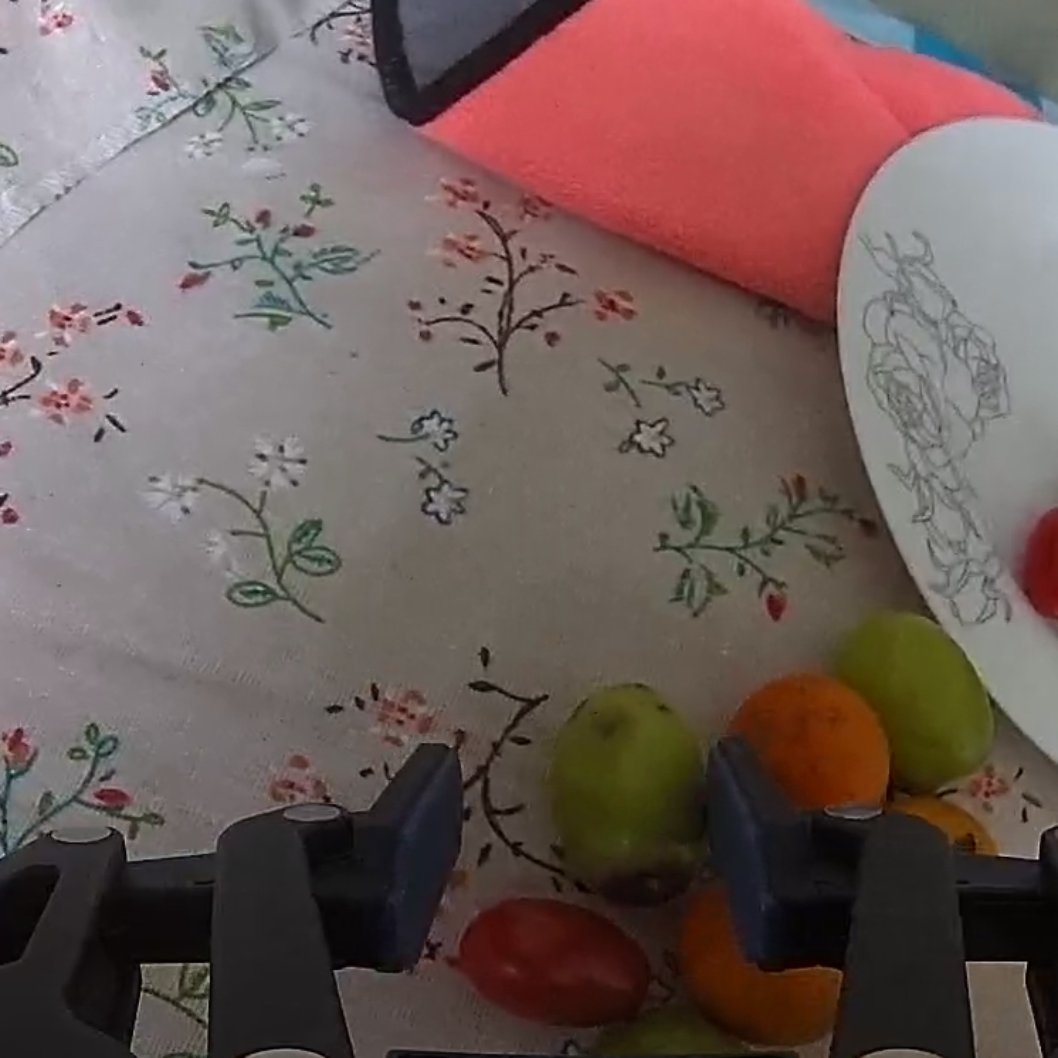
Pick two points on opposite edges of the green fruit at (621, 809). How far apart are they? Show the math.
Physical size ~ 3.5 cm
Endpoints: (617, 896), (629, 683)
Apparent size = sqrt((629 - 617)**2 + (896 - 683)**2) = 213 px
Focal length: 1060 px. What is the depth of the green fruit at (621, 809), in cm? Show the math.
Distance from the camera = focal length * physical size / apparent size = 1060 * 3.5 / 213 = 17.4 cm
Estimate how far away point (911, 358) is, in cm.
23.3
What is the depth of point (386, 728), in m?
0.18
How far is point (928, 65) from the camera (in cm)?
28.8
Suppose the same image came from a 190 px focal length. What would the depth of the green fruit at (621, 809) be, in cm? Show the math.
Distance from the camera = focal length * physical size / apparent size = 190 * 3.5 / 213 = 3.1 cm
